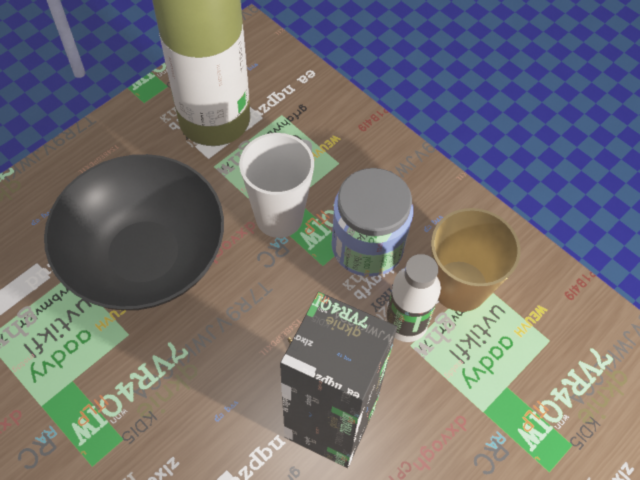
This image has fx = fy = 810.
(1) From the surface at (122, 293), how far is the cup at (473, 257)? Don't use digits.
Solution: thirty-eight centimetres
(2) How far is the bottle at (414, 298) from where the picture was taken? Don't use digits.
Solution: seventy-six centimetres
(3) The surface at (205, 183) — depth? Don't use digits.
Solution: eighty-seven centimetres
